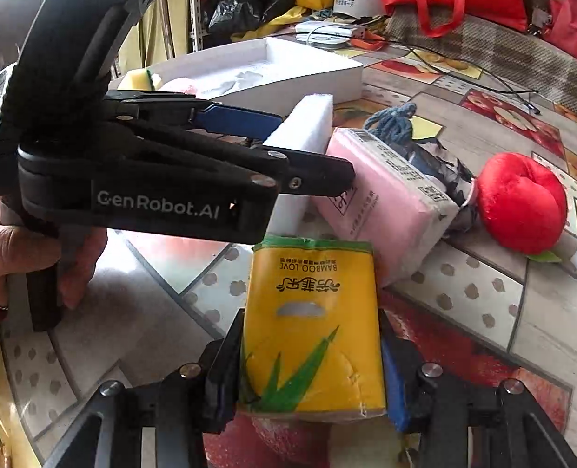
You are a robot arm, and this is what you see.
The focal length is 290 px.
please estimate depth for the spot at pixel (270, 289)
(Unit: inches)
4.1 in.
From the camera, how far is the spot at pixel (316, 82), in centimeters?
24.9 cm.
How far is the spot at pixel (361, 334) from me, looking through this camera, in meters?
0.092 m.
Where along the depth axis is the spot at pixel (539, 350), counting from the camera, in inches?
3.9 in.
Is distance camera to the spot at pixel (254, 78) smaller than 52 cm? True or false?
True.
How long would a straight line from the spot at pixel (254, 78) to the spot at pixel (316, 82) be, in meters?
0.062 m.
